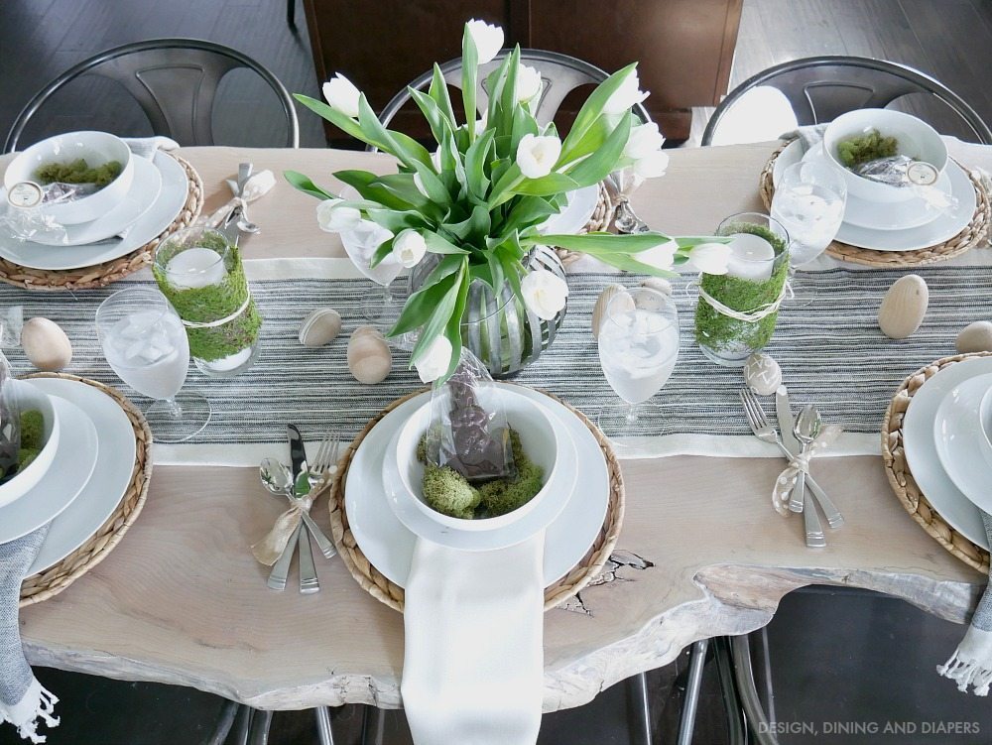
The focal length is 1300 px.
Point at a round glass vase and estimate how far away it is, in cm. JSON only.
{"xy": [503, 317], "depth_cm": 147.4}
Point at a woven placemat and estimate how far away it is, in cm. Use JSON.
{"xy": [551, 591], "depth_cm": 135.8}
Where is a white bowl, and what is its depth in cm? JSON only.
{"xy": [517, 420], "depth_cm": 142.0}
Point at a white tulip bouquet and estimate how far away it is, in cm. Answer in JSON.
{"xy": [488, 189], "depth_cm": 138.9}
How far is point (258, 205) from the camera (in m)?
1.826
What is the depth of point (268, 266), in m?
1.730
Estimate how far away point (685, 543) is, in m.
1.423
